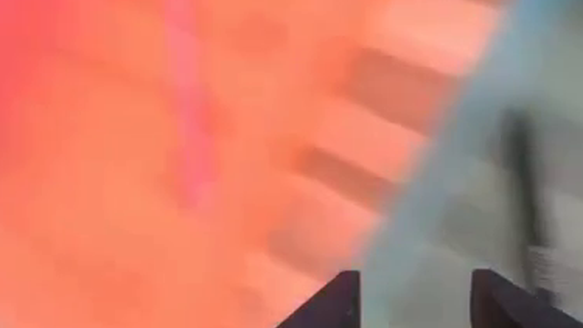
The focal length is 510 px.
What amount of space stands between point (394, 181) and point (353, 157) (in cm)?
2.4

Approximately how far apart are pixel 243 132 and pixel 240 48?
4.9 cm

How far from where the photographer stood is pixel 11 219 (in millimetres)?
324

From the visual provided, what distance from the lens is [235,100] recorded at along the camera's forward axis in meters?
0.286

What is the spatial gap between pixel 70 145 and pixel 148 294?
10.5 cm

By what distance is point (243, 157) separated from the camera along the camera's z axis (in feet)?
0.905

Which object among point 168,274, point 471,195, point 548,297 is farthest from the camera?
point 168,274

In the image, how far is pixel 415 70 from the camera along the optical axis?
25.2cm

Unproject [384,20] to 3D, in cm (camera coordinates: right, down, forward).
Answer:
(4.9, -7.4, 26.5)

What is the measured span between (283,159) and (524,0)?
0.448ft

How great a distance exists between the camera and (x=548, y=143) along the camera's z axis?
8.60 inches

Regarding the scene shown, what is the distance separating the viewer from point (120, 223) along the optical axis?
295 millimetres

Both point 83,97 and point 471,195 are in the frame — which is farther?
point 83,97

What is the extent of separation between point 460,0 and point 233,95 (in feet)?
0.426

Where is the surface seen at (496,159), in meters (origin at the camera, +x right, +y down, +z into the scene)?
(0.096, -0.003, 0.226)

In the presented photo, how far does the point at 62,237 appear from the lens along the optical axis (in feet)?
1.007

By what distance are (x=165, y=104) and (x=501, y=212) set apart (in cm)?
19.3

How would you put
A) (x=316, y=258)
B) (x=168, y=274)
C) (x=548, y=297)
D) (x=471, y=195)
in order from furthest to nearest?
1. (x=168, y=274)
2. (x=316, y=258)
3. (x=471, y=195)
4. (x=548, y=297)

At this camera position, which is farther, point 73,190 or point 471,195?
point 73,190

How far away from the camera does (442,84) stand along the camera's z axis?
0.804ft

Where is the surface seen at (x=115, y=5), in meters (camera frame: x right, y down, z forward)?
(-0.104, -0.095, 0.333)

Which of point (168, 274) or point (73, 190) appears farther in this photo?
point (73, 190)

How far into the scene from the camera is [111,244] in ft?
0.962
